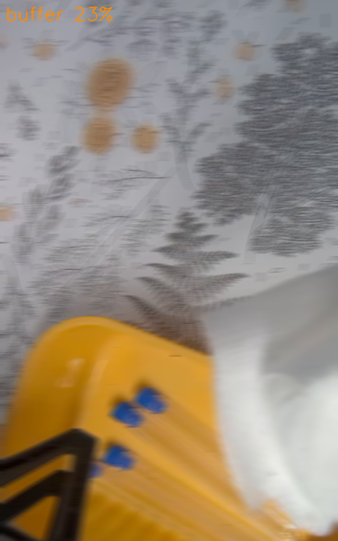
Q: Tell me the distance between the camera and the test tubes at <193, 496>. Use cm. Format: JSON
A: {"result_cm": 24.4}
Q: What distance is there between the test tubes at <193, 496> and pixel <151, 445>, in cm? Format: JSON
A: {"result_cm": 5.0}
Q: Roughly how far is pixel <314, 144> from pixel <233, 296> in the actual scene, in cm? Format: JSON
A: {"result_cm": 12.0}
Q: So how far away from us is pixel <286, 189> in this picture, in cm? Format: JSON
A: {"result_cm": 26.3}
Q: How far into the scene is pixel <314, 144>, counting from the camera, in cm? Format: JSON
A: {"result_cm": 26.2}
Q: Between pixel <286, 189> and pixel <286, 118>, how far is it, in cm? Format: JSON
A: {"result_cm": 5.0}
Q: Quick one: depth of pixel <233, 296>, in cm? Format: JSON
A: {"result_cm": 26.4}
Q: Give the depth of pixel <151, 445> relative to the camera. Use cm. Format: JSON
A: {"result_cm": 26.2}
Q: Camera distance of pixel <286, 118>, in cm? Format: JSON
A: {"result_cm": 27.2}
